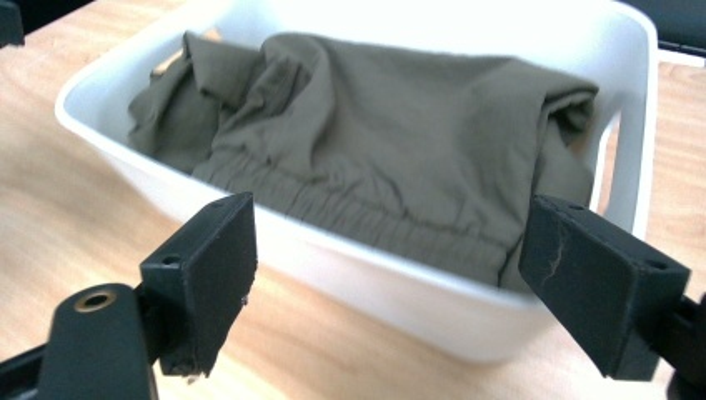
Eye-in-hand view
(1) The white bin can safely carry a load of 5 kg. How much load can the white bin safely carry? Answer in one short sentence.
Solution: The white bin can safely carry 5 kg.
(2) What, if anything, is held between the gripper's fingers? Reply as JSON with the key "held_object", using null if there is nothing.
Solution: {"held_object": null}
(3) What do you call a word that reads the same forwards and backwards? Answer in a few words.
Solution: A palindrome
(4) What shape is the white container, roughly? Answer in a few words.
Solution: Rectangular with rounded corners
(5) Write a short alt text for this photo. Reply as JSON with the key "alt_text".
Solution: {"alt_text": "A dark grey-green piece of fabric lying in a white bin on a wooden surface, with black gripper fingers in the foreground"}
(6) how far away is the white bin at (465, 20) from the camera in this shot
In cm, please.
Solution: 24.2
